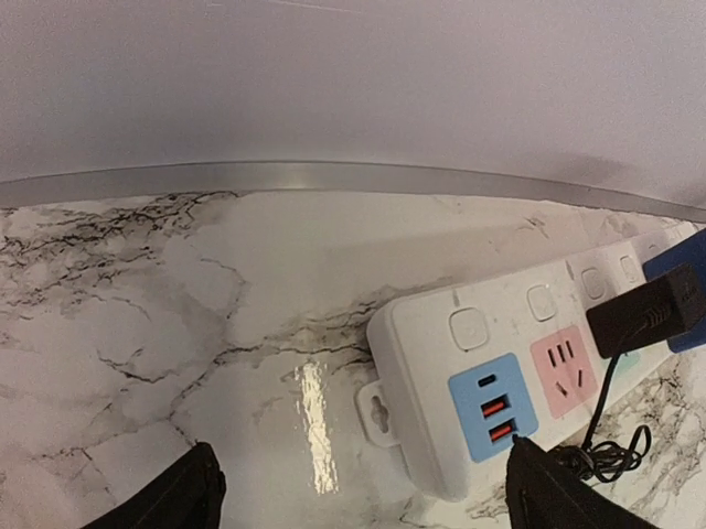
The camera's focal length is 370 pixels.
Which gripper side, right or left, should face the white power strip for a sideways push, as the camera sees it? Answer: Right
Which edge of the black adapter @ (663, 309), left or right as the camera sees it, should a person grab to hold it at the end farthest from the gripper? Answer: Right
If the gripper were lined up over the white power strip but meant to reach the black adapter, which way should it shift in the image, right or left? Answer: Right
